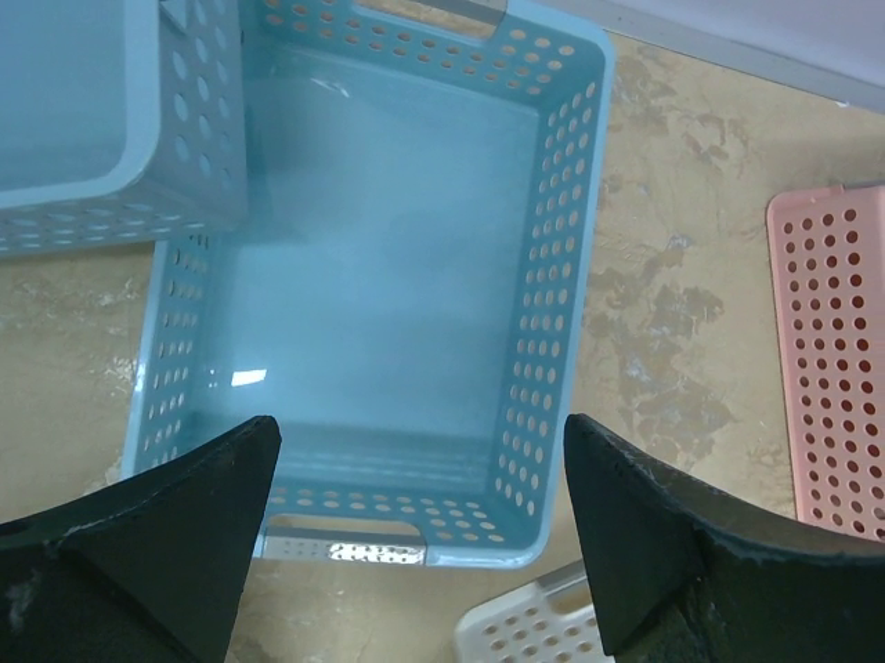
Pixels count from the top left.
Should the end effector go left or right so it's aligned with the pink basket at pixel (x=824, y=231)?
right
Relative to my gripper, is the container at pixel (x=103, y=151) on the left or the right?
left
From the wrist camera view, is the blue basket at pixel (x=392, y=310) on the gripper's left side? Answer yes or no.
yes
What's the camera's distance to the blue basket at pixel (x=392, y=310)?
34.6 cm
What's the approach distance from the fingertips to the pink basket at pixel (x=824, y=231)?
22.6 cm
